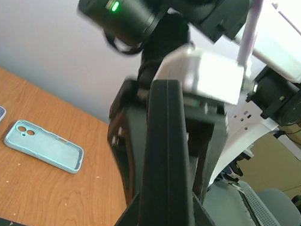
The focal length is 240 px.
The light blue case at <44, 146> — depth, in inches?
Roughly 19.0 inches from the viewpoint.
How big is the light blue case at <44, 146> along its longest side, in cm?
15.4 centimetres.
